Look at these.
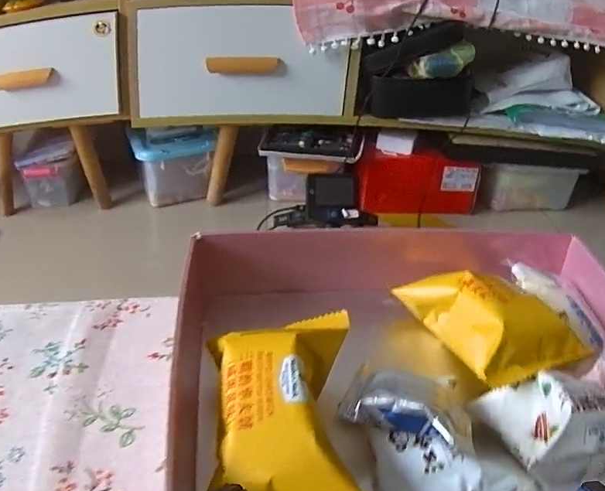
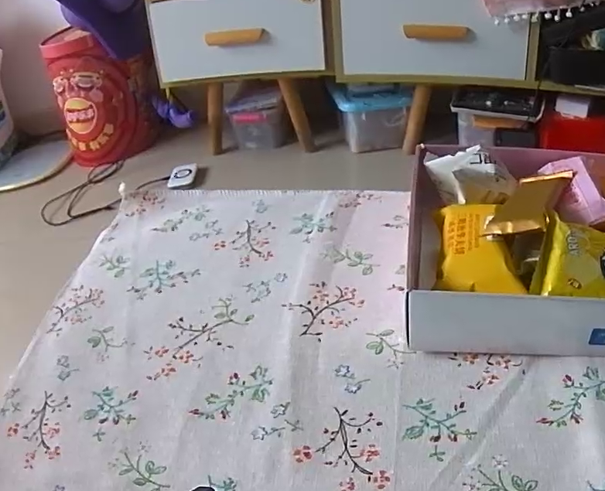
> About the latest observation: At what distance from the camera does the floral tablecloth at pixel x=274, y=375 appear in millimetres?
343
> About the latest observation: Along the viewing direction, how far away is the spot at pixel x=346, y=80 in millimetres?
1143
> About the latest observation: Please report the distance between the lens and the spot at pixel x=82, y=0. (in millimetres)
1137
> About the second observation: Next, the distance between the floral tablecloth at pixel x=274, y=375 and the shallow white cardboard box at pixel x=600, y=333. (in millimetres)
195
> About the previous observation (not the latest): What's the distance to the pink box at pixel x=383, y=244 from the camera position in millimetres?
352
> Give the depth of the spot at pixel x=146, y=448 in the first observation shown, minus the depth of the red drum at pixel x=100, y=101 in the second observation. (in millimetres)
-1066
